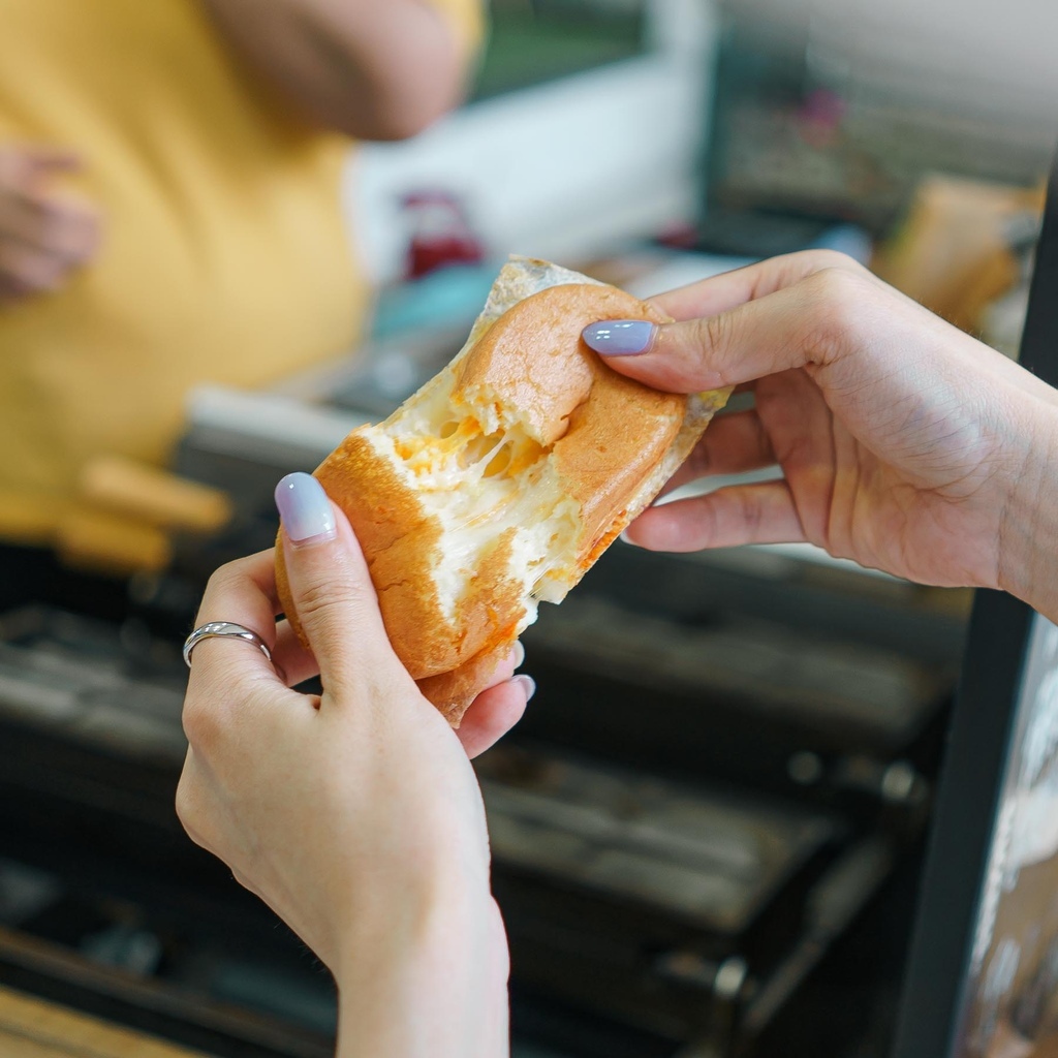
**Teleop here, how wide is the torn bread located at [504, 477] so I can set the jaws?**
Approximately 2.3 inches.

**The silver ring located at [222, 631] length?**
Approximately 0.7 inches.

